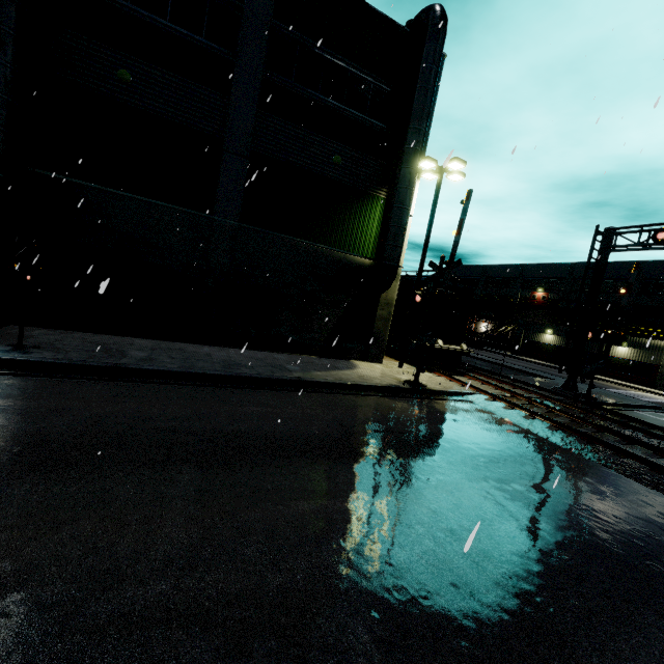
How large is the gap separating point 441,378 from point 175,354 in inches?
462

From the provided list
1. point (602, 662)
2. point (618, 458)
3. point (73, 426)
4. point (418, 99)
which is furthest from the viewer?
point (418, 99)

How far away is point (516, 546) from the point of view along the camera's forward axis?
4.74 m

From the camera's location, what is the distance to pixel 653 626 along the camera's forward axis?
377 cm

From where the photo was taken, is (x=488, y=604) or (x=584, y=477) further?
(x=584, y=477)

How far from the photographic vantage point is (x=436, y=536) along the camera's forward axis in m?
4.61

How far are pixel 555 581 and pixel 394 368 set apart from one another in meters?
12.1

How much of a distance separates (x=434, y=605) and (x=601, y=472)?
741cm

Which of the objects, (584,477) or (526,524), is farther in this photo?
(584,477)

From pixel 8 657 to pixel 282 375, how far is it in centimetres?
856

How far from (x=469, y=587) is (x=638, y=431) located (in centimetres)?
1320

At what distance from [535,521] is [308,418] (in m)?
4.87

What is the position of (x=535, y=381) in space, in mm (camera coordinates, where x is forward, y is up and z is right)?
(21750, -3229, 13356)

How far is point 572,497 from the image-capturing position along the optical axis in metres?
6.61

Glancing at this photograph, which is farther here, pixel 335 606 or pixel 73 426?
pixel 73 426

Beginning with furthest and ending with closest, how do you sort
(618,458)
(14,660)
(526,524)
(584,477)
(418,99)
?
(418,99) > (618,458) > (584,477) > (526,524) > (14,660)

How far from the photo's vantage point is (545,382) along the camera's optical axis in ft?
72.6

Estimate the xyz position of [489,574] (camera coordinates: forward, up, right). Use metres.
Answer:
(4.09, -2.99, 1.94)

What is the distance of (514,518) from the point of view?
5.46 m

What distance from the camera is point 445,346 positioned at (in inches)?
677

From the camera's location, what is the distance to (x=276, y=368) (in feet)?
37.9

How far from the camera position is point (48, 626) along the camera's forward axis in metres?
2.63

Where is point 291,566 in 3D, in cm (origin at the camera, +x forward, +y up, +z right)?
(364, -258, -45)
